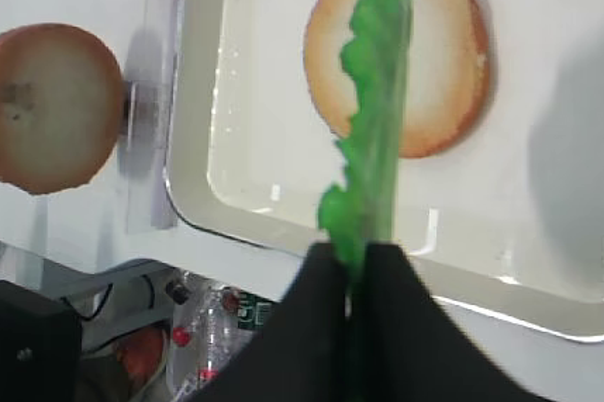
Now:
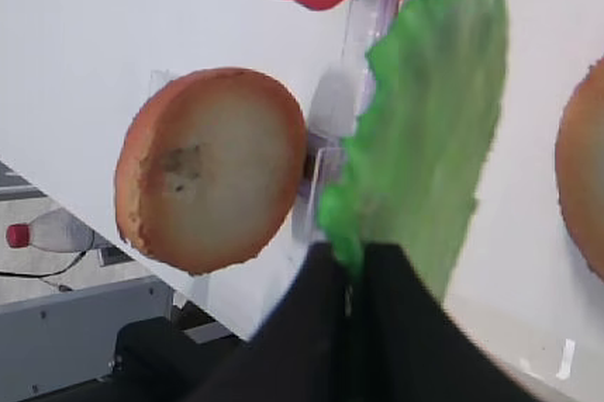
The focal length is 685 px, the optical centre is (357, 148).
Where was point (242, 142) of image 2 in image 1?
[68, 84]
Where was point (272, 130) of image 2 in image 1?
[93, 75]
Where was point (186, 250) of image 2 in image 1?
[26, 170]
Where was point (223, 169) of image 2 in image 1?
[53, 104]
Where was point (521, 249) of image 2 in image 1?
[293, 138]
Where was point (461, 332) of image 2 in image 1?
on the gripper
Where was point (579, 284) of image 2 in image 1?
[332, 154]
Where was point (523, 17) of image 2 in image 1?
out of view
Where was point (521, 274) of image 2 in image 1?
[294, 157]
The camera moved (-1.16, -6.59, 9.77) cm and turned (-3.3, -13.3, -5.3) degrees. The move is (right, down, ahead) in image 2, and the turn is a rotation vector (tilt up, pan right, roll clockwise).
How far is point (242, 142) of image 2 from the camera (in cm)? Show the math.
In image 1: (68, 84)
Lens distortion: small
With the camera's turn undone = (68, 84) rotated by (3.3, 13.3, 5.3) degrees = (248, 31)
Disparity in y = 31 - 142 = -111 px
Pixels from centre = 31 - 148 = -117 px
Depth = (focal length · move down - pixels from centre · move ahead) / disparity = (685 · (-6.59) - (-117) · 9.77) / (-111) = (-4514.15 - (-1143.09)) / (-111) = -3371.06 / (-111) = 30.4 cm
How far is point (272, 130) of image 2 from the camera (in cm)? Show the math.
In image 1: (93, 75)
Lens distortion: small
With the camera's turn undone = (93, 75) rotated by (3.3, 13.3, 5.3) degrees = (271, 24)
Disparity in y = 24 - 130 = -106 px
Pixels from centre = 24 - 148 = -124 px
Depth = (focal length · move down - pixels from centre · move ahead) / disparity = (685 · (-6.59) - (-124) · 9.77) / (-106) = (-4514.15 - (-1211.48)) / (-106) = -3302.67 / (-106) = 31.2 cm
